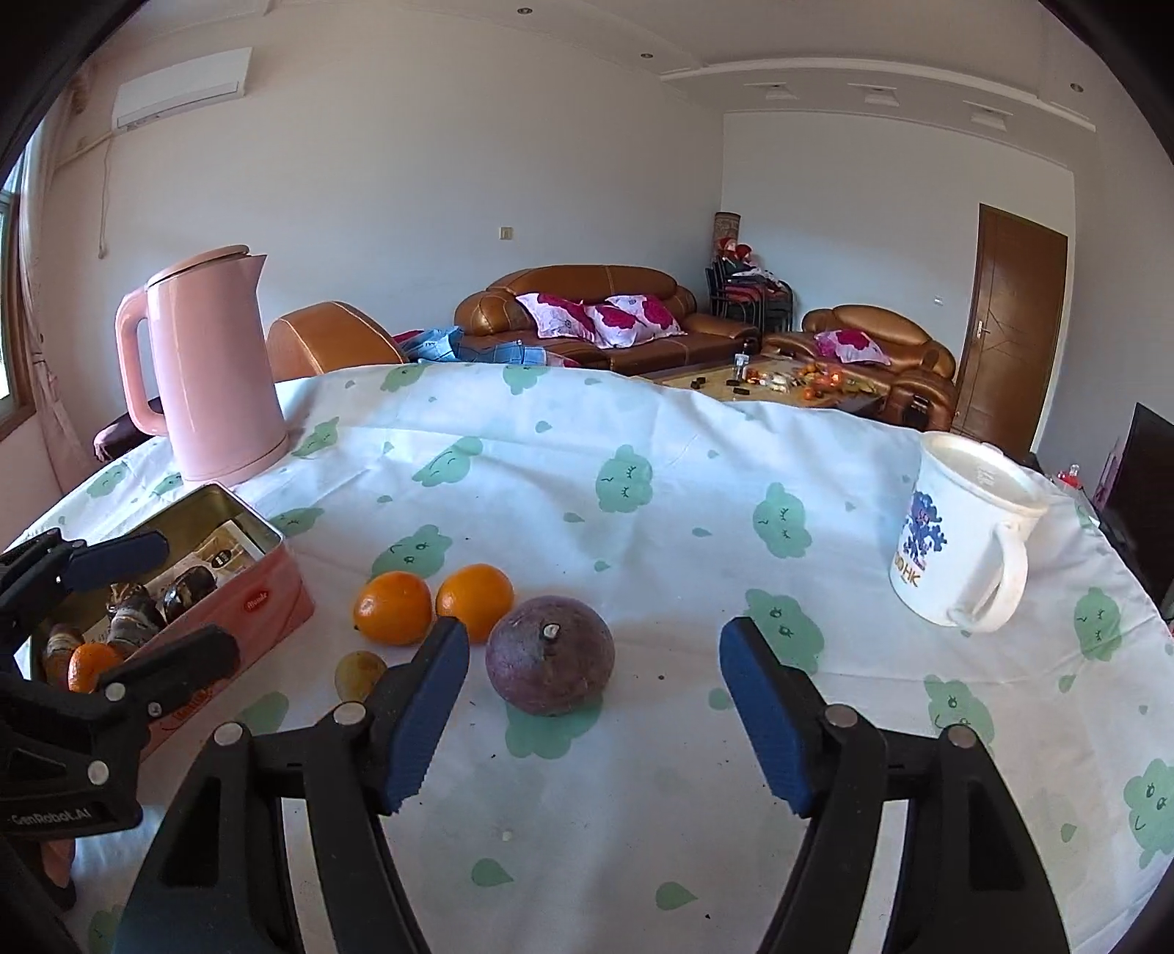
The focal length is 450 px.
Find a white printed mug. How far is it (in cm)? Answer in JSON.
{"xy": [962, 544], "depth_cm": 18.6}
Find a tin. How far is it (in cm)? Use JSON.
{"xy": [243, 595], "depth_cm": 17.0}
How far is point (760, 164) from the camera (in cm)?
324.3
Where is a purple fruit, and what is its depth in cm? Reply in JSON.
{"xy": [551, 665], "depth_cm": 15.4}
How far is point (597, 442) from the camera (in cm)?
36.3
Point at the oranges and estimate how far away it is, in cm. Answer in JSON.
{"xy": [393, 607], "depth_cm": 19.2}
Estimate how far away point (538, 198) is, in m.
2.548
